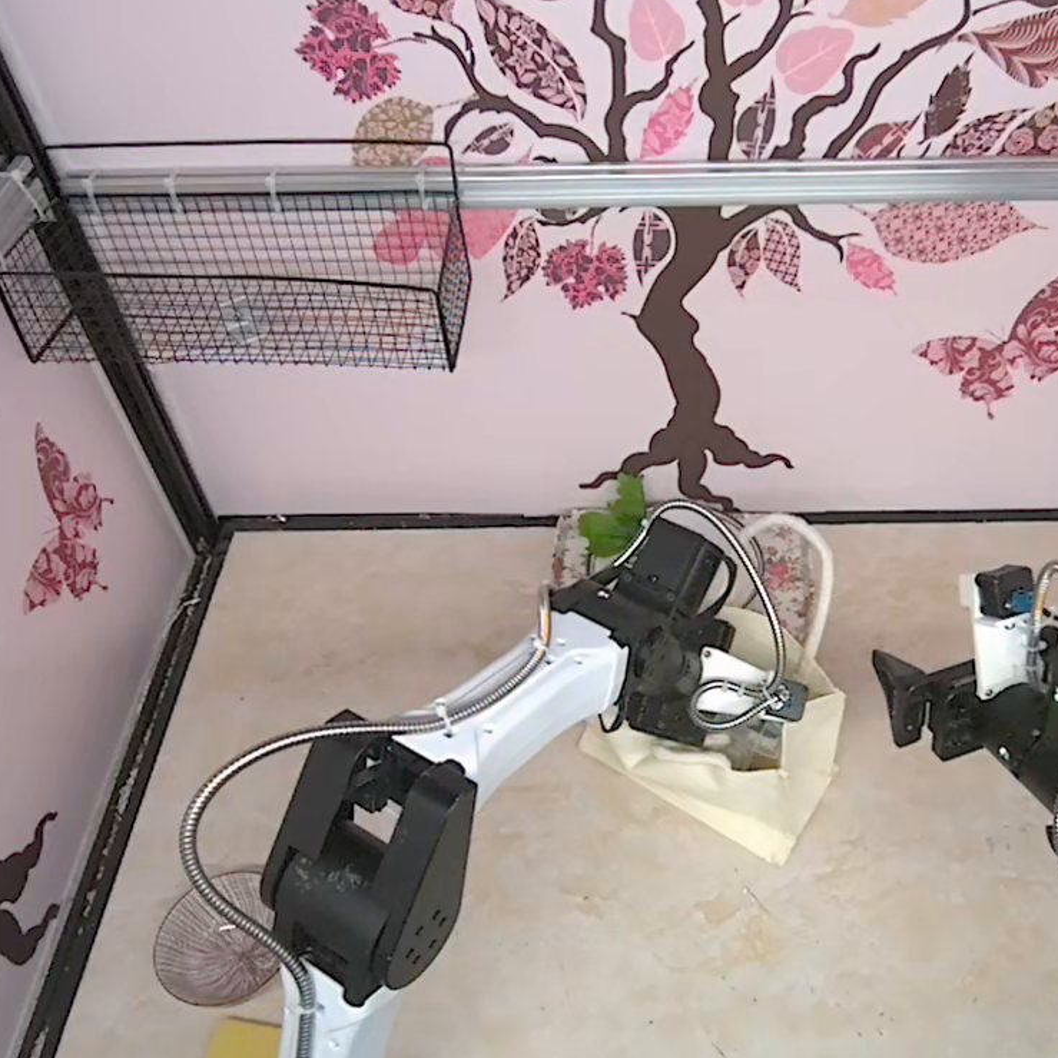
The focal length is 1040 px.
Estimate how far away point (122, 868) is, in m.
0.951
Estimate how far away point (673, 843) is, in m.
0.972
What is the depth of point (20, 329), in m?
0.860
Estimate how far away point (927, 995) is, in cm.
88.0
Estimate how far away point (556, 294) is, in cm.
105.8
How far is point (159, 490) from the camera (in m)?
1.176
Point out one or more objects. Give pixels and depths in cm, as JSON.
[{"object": "black wire basket", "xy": [289, 254], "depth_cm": 108.4}]
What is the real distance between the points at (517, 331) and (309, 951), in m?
0.722
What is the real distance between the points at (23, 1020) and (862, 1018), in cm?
73.1
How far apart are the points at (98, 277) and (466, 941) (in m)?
0.709
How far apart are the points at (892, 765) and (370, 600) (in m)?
0.601
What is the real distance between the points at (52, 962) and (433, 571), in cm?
53.1
